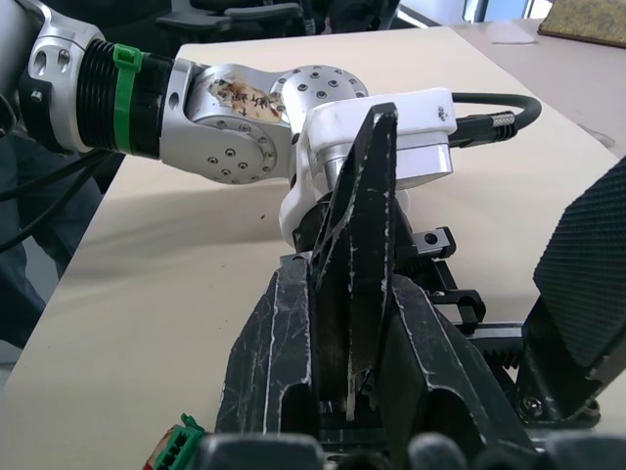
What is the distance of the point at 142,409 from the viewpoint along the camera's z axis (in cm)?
16.7

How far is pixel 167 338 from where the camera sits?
194 mm

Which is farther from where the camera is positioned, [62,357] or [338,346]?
[62,357]

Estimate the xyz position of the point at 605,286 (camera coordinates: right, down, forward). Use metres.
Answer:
(0.058, 0.010, 0.076)

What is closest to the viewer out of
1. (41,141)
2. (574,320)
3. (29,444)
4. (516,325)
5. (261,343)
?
(261,343)

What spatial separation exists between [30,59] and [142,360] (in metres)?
0.152

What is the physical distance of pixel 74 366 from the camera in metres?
0.185

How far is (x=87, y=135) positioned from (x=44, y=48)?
4.3cm

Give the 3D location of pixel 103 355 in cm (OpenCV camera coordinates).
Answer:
(-10.6, 5.8, 18.8)

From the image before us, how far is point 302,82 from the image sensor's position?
0.215m

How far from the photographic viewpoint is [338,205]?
0.250 ft

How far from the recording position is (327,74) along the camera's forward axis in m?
0.219

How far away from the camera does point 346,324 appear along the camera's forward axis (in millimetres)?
74

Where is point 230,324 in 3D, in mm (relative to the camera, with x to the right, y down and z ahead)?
(-45, 45, 199)

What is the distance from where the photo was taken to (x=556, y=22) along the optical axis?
0.504 metres

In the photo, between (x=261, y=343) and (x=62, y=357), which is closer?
(x=261, y=343)

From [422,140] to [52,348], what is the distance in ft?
0.664

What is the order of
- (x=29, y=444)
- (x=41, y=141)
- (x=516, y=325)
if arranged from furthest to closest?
1. (x=41, y=141)
2. (x=29, y=444)
3. (x=516, y=325)

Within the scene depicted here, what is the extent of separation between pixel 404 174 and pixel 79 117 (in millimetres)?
169

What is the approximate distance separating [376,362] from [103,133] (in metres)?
0.193

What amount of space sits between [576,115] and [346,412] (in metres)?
0.383

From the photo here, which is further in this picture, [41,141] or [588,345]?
[41,141]

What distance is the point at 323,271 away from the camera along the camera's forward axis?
75 millimetres
